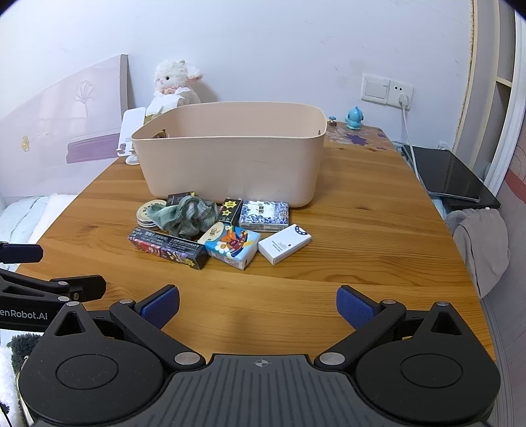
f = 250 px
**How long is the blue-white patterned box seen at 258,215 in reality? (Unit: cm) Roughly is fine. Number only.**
6

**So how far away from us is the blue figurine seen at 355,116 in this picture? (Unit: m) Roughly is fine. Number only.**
0.63

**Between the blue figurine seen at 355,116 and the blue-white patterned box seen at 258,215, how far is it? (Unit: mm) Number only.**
516

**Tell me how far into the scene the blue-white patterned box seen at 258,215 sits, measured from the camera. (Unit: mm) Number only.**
323

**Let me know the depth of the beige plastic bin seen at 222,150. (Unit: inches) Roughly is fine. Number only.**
12

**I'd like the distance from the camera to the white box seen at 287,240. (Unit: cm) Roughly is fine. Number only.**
30

